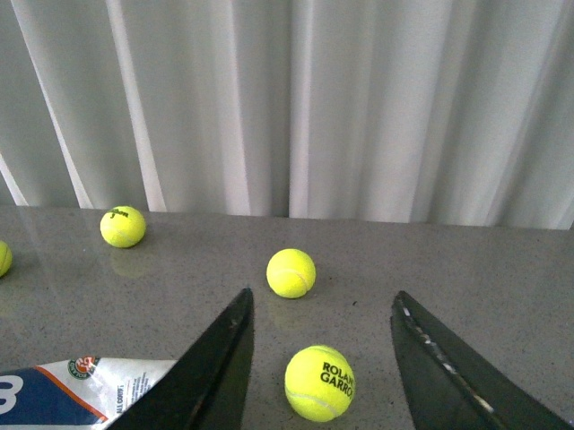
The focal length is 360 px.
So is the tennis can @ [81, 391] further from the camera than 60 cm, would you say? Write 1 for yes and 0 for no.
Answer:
0
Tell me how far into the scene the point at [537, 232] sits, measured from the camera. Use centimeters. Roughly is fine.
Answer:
I'd say 66 cm.
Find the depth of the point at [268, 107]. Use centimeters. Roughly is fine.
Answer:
Roughly 60 cm.
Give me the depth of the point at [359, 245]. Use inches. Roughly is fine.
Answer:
The depth is 24 in.
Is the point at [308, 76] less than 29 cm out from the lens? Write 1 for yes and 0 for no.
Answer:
0
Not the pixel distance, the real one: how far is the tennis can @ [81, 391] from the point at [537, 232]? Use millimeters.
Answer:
I get 743 mm.
